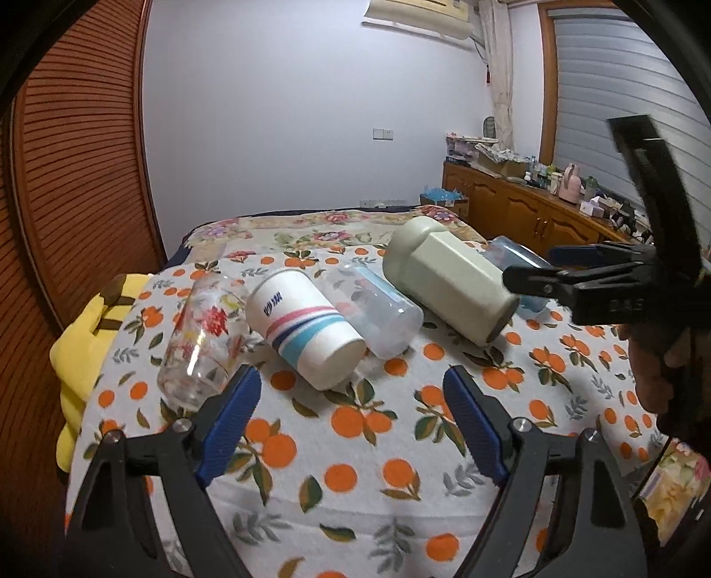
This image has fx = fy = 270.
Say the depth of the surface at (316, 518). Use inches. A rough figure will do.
5 inches
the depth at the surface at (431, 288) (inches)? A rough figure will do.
10 inches
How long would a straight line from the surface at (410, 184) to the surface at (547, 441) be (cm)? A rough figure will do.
243 centimeters
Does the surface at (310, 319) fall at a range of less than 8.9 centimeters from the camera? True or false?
False
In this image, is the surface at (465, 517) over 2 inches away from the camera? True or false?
True
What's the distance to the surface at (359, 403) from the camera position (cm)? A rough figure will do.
20 centimeters
